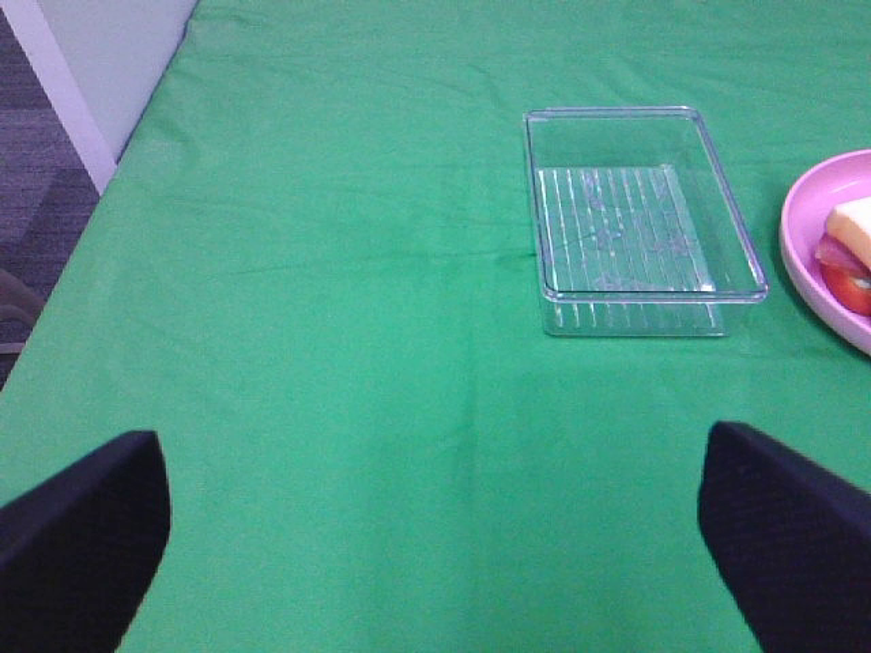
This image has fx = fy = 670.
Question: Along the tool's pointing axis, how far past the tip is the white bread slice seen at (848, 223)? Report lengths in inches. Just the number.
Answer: 12.8

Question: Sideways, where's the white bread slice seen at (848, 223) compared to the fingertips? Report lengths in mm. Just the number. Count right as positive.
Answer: +276

